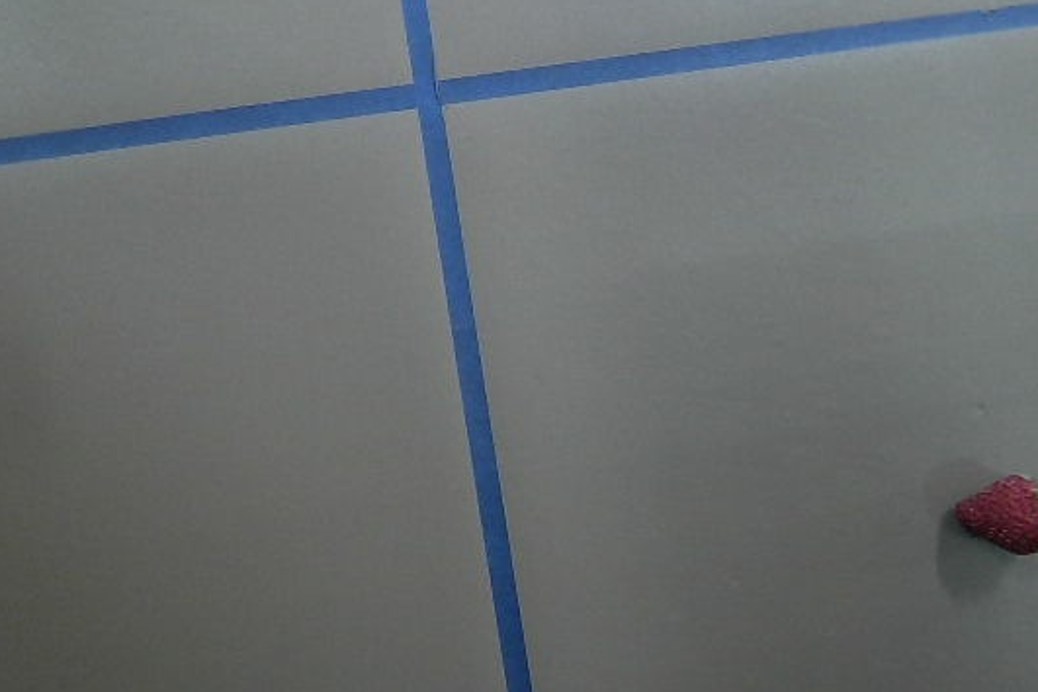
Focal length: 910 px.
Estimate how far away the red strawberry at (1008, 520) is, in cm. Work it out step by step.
Physical size ~ 2.8 cm
Edges: (997, 544), (1029, 480)
Size in pixels = sqrt((1029 - 997)**2 + (544 - 480)**2) = 72 px
Distance = focal length * physical size / size in pixels = 910 * 2.8 / 72 = 35.4 cm
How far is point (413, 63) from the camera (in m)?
0.362
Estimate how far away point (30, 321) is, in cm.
35.2
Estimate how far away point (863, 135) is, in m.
0.373
